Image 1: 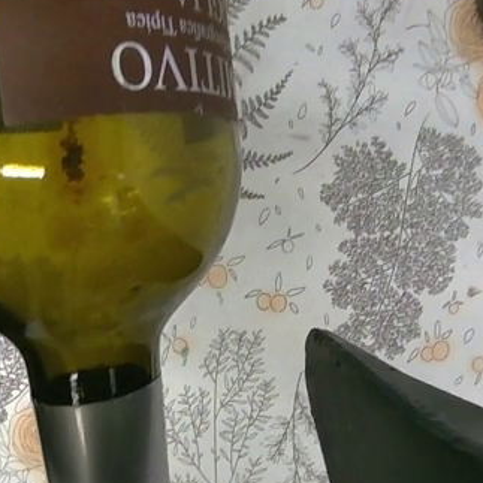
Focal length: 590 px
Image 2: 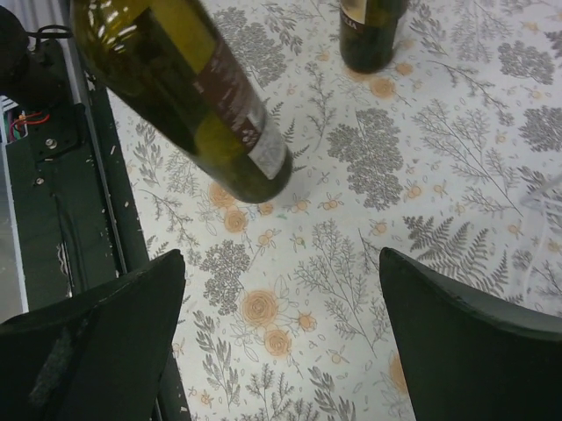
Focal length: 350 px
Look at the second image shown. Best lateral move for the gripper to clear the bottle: right.
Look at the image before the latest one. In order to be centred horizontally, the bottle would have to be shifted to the right.
